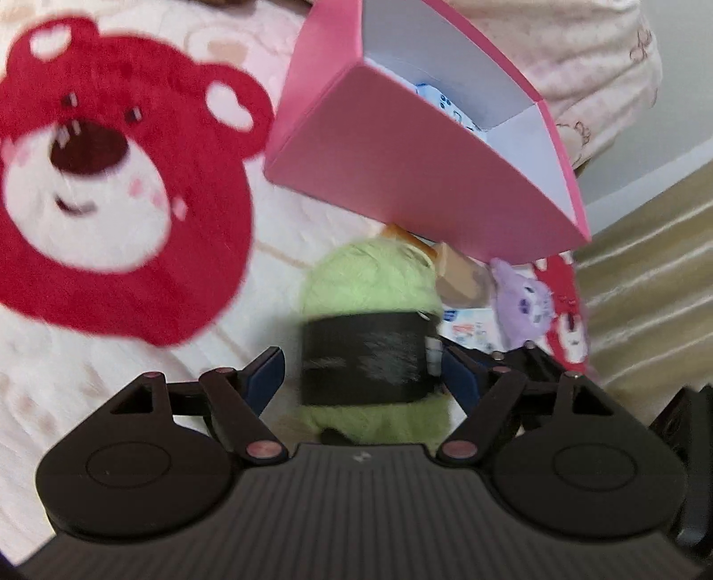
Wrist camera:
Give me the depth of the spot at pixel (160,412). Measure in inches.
Around 2.6 inches.
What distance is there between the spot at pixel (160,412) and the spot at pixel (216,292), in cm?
10.5 centimetres or so.
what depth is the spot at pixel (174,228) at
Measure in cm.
15.9 centimetres, roughly.
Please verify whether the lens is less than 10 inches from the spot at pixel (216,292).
yes
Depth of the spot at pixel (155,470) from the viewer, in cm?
About 4.9 centimetres from the camera.
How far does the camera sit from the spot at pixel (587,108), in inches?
Maybe 14.4 inches.
